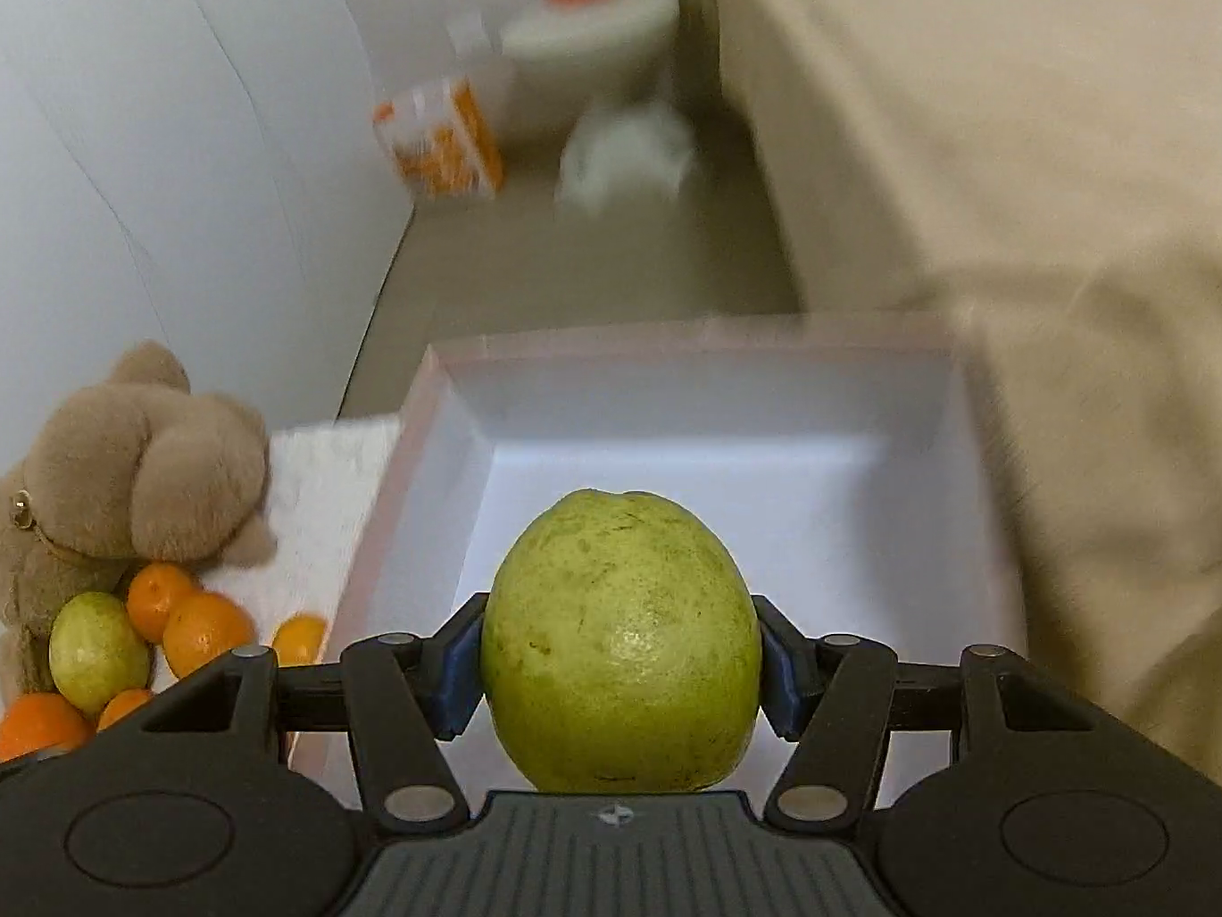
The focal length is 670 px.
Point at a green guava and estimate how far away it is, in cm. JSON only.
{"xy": [619, 643], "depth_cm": 9.8}
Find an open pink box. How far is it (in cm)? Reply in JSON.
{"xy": [698, 397], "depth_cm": 24.9}
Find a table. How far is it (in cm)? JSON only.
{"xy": [323, 491], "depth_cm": 31.8}
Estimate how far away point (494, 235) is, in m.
1.34
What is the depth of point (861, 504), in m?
0.25
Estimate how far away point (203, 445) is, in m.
0.26
